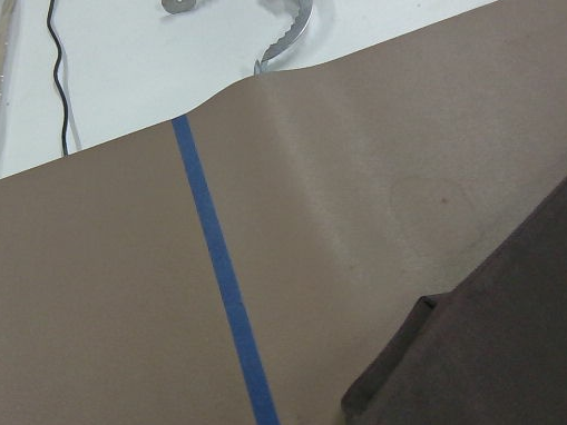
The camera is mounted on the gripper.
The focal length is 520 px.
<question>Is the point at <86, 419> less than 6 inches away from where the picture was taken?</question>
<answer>no</answer>
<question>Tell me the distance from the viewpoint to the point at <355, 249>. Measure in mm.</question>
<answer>approx. 269 millimetres</answer>
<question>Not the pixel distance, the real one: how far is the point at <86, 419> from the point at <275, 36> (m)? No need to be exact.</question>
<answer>approx. 0.37 metres</answer>
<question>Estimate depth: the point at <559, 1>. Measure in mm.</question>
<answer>approx. 327 millimetres</answer>
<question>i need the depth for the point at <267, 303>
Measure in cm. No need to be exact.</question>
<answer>approx. 26 centimetres</answer>
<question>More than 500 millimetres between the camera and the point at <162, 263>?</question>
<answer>no</answer>
